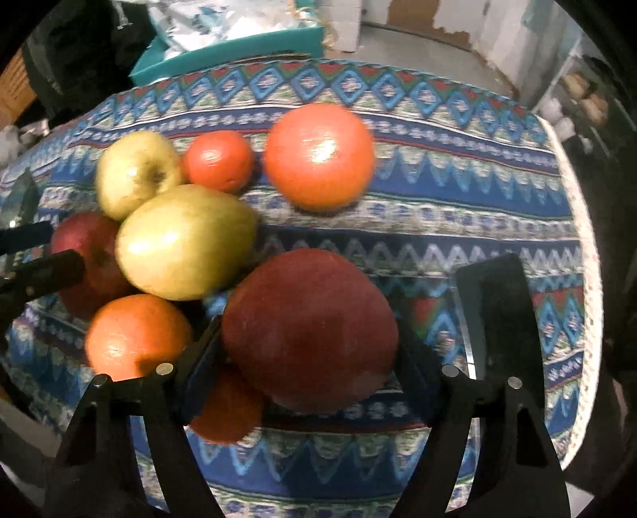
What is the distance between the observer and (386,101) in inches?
6.75

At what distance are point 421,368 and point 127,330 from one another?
123 mm

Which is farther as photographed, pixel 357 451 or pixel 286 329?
pixel 357 451

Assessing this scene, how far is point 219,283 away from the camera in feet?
0.387

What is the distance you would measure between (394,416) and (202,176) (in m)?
0.186

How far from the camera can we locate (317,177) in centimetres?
12.1

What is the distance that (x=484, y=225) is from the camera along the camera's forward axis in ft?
0.493

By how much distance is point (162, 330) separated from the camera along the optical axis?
0.322 feet

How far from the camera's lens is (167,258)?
3.80 inches

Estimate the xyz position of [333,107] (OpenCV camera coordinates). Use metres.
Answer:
(0.014, -0.085, 0.119)

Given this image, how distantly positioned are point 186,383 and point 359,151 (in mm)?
127

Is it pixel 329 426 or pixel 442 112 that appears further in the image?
pixel 442 112

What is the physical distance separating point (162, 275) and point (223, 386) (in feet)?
0.185

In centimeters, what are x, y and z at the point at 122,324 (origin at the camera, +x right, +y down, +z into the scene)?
(-8.7, 3.1, 8.8)

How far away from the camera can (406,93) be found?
170 mm

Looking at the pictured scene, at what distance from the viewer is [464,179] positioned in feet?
0.531

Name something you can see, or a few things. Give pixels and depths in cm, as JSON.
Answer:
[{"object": "orange", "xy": [135, 335], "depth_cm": 8.8}]

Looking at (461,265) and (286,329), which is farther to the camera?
(461,265)
